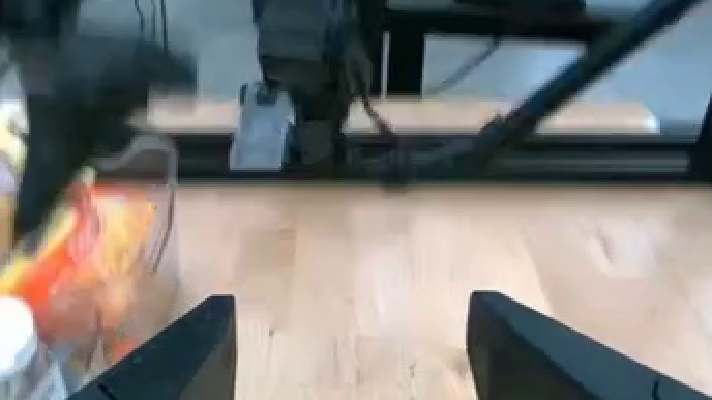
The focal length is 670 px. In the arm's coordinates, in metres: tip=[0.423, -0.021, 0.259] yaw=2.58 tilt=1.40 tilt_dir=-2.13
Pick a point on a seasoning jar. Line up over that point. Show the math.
Seasoning jar: at (5, 386)
Spot straight below the gripper: below the image
Gap right in the image ≈ -0.148 m
Gap up in the image ≈ 0.143 m
Image right, in the arm's axes = (cos(yaw), sin(yaw)) = (cos(2.58), sin(2.58)) = (-0.846, 0.533)
Image up, in the arm's axes = (-sin(yaw), cos(yaw)) = (-0.533, -0.846)
Move = gap right × image right + gap up × image up = -0.148 × (-0.846, 0.533) + 0.143 × (-0.533, -0.846) = (0.049, -0.200) m
Goal = tip + move = (0.423, -0.021) + (0.049, -0.200) = (0.472, -0.221) m
Length of the move = √(0.049² + (-0.200)²) = 0.206 m
Lined up already (within 0.02 m)? 0.206 ≥ 0.02, so no
